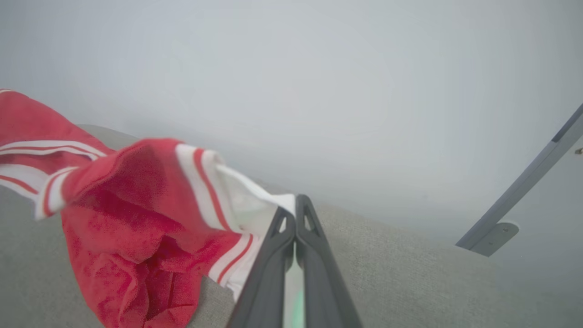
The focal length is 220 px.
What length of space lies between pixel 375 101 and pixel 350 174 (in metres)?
0.163

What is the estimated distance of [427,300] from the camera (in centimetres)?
24.3

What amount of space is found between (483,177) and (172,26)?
0.600m

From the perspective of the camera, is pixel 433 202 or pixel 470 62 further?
pixel 433 202

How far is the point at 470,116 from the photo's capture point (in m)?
0.311

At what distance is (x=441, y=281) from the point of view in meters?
0.261

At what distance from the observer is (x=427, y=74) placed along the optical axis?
0.302 meters

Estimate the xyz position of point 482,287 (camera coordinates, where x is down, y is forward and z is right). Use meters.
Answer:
(0.149, 0.257, 0.230)

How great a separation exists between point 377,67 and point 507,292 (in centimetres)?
32.9

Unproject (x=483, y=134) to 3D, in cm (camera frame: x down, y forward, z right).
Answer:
(-4.2, 31.9, 28.1)

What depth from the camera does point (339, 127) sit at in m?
0.407

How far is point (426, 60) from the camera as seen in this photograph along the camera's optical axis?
0.293 m

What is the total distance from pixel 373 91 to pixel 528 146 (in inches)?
9.18

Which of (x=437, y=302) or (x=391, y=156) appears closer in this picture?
(x=437, y=302)

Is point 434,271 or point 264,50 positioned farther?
point 264,50

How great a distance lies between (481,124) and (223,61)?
1.405 ft

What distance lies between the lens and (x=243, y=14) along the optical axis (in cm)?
34.3

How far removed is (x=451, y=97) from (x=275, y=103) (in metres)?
0.281

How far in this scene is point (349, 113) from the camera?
15.06 inches

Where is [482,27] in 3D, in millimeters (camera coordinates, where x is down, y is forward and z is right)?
(-159, 250, 224)

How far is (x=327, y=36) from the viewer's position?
320 mm
